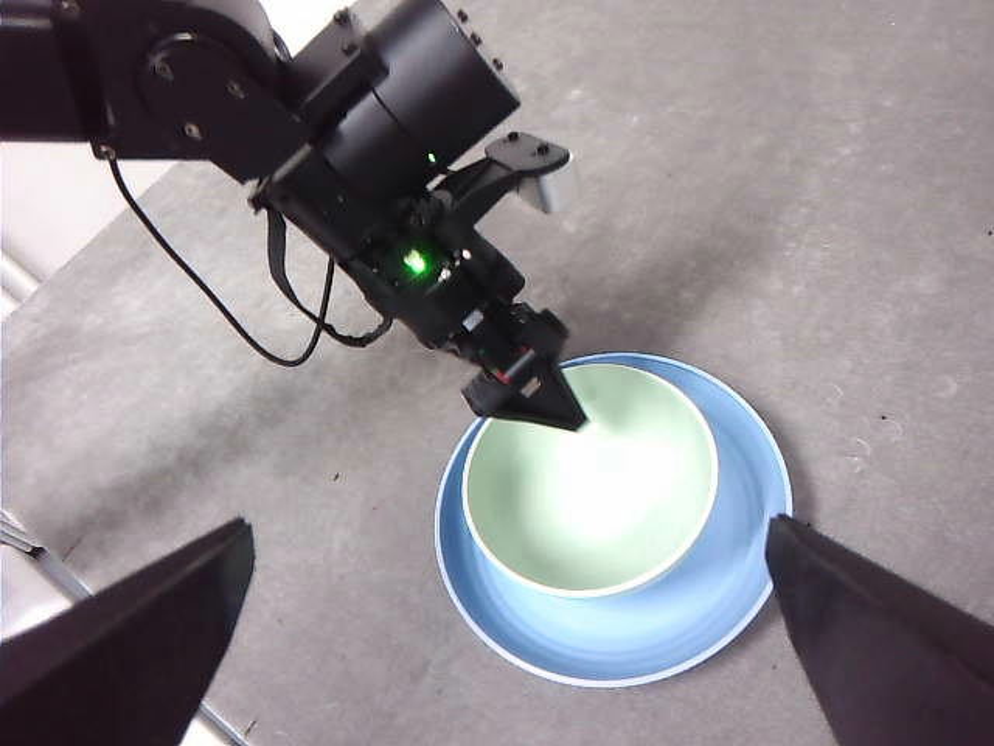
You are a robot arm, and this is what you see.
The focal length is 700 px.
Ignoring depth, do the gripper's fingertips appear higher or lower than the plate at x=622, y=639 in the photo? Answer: higher
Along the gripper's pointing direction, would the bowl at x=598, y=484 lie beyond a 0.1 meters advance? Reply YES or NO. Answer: YES
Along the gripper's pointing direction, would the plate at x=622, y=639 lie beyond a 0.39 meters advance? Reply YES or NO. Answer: NO
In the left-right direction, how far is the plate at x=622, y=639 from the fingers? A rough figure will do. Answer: right by 6 centimeters
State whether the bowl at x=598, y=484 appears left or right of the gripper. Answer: right
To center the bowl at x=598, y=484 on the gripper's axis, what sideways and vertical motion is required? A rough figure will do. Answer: right by 5 centimeters, down by 14 centimeters
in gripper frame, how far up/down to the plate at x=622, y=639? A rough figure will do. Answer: down by 19 centimeters
